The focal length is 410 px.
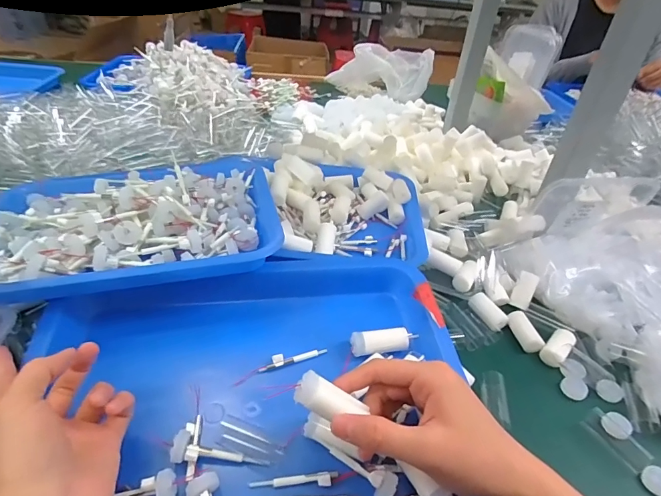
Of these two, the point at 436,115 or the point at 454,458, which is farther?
the point at 436,115

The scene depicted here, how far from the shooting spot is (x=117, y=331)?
351mm

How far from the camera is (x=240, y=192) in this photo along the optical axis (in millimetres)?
460

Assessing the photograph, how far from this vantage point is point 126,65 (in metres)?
0.97

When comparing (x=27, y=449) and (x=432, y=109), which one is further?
(x=432, y=109)

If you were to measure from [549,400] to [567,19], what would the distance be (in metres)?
1.26

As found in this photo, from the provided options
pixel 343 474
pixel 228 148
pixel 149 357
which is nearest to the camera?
pixel 343 474

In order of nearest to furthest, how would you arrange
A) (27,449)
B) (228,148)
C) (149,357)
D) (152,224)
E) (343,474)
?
1. (27,449)
2. (343,474)
3. (149,357)
4. (152,224)
5. (228,148)

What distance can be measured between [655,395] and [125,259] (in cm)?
46.4

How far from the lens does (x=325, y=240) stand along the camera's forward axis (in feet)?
1.48

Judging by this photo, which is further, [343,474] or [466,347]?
[466,347]

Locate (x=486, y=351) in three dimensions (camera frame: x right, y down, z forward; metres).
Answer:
(0.152, 0.100, 0.404)

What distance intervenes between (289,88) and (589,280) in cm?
69.4

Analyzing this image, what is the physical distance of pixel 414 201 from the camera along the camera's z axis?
21.12 inches

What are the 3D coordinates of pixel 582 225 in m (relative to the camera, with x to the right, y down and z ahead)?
(0.314, -0.028, 0.518)

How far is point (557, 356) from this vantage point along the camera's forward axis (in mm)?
388

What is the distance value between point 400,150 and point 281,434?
0.49 meters

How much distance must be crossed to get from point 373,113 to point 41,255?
64.7 cm

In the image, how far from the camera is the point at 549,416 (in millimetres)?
356

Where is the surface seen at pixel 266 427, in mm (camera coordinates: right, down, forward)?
(-48, 135, 311)

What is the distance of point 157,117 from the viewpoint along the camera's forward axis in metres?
0.68

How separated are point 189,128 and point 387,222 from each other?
1.233 feet

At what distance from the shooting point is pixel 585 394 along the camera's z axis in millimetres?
373
